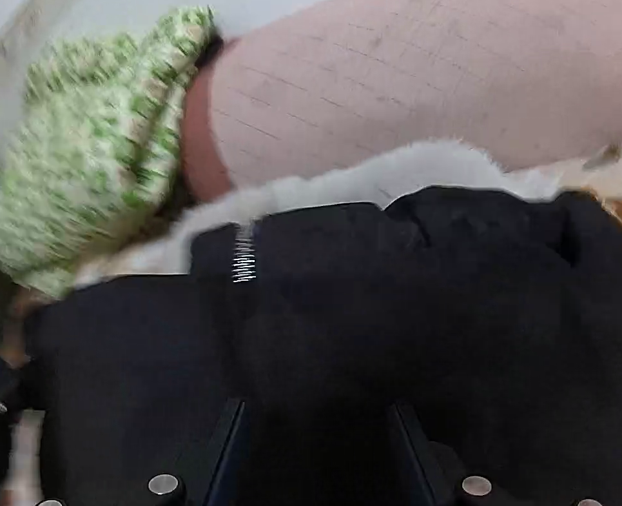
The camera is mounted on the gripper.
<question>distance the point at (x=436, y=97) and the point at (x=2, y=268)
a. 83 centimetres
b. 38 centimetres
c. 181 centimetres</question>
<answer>a</answer>
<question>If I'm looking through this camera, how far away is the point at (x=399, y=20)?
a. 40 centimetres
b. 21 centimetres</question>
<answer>a</answer>
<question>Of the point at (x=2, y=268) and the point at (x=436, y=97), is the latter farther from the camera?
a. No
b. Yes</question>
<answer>a</answer>
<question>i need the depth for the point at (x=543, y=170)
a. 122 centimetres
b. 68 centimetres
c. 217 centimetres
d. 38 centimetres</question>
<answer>d</answer>
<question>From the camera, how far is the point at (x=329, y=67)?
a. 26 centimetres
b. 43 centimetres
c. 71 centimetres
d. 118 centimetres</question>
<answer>b</answer>
